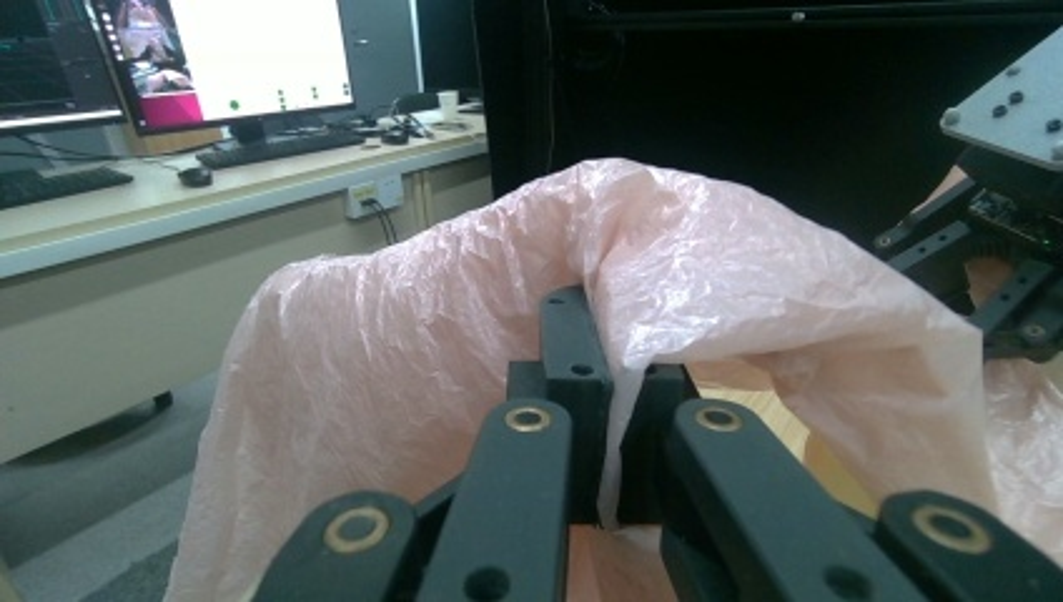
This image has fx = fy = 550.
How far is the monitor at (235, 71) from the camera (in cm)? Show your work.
Physical size: about 60.4 cm
Edges: (116, 71), (349, 71)
Size in pixels = 349 - 116 = 233 px
Distance from the camera = focal length * physical size / size in pixels = 550 * 60.4 / 233 = 142.6 cm
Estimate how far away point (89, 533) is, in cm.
127.6
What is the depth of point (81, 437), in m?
1.57
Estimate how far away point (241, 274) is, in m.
1.28
